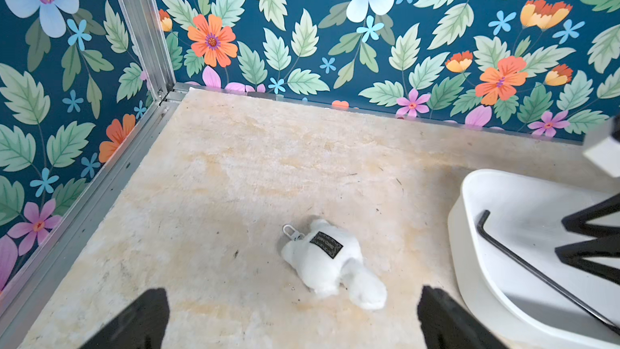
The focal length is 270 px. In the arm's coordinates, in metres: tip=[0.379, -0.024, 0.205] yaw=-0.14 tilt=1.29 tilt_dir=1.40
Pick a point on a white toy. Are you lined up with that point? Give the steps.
White toy: at (326, 265)
Going straight down, the gripper lands: below the picture
Offset right in the picture ≈ 0.036 m
Offset up in the picture ≈ 0.080 m
Picture right, in the arm's axes = (cos(yaw), sin(yaw)) = (cos(-0.14), sin(-0.14)) = (0.990, -0.140)
Picture up, in the arm's axes = (-sin(yaw), cos(yaw)) = (0.140, 0.990)
Move = offset right × picture right + offset up × picture up = 0.036 × (0.990, -0.140) + 0.080 × (0.140, 0.990) = (0.047, 0.074) m
Goal = tip + move = (0.379, -0.024) + (0.047, 0.074) = (0.426, 0.050) m
Length of the move = √(0.047² + 0.074²) = 0.088 m
Lined up (within 0.02 m)? 0.088 ≥ 0.02, so no
